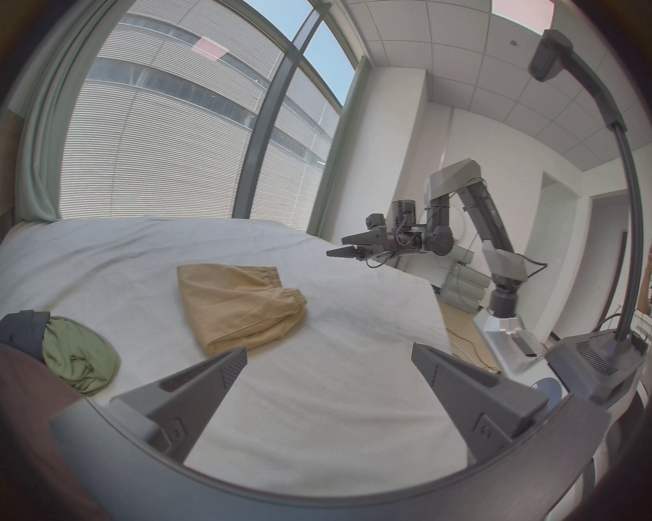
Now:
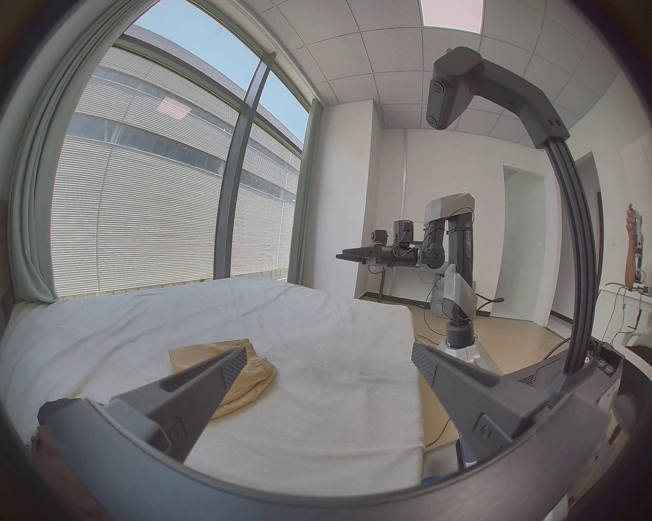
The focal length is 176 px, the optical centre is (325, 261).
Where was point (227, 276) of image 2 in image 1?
[247, 219]
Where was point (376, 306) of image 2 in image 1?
[400, 273]
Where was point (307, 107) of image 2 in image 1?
[355, 64]
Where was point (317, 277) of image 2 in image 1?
[335, 242]
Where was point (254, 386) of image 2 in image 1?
[281, 320]
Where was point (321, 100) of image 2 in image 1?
[371, 59]
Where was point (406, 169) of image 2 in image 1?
[446, 149]
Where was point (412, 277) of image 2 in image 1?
[427, 261]
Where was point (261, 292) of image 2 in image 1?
[283, 236]
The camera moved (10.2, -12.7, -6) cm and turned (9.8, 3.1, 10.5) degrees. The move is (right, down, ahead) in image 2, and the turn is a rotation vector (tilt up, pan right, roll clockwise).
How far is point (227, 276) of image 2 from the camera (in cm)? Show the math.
In image 1: (247, 219)
Lens distortion: too large to triangulate
Depth by eye ≈ 145.3 cm
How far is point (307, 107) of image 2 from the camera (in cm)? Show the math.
In image 1: (355, 64)
Lens distortion: too large to triangulate
Depth by eye ≈ 220.6 cm
